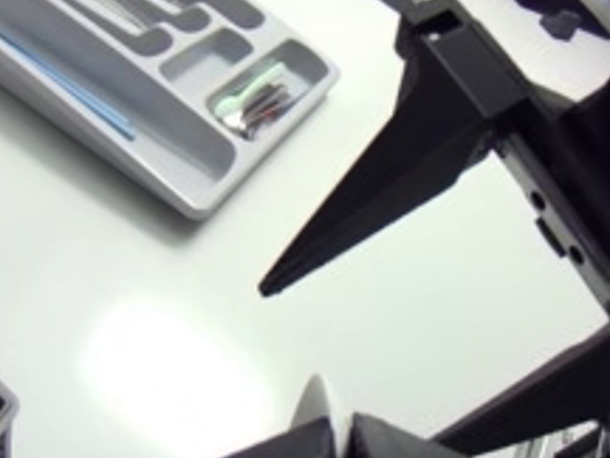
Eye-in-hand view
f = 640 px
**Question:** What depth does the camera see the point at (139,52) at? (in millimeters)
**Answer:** 578 mm or so.

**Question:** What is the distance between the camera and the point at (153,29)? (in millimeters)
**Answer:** Around 564 mm.

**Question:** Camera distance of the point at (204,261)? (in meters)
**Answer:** The camera is 0.47 m from the point at (204,261).

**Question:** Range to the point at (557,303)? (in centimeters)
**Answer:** The point at (557,303) sits about 62 cm away.

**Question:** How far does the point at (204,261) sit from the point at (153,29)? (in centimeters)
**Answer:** It comes to 24 cm.

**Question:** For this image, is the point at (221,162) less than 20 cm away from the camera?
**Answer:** No

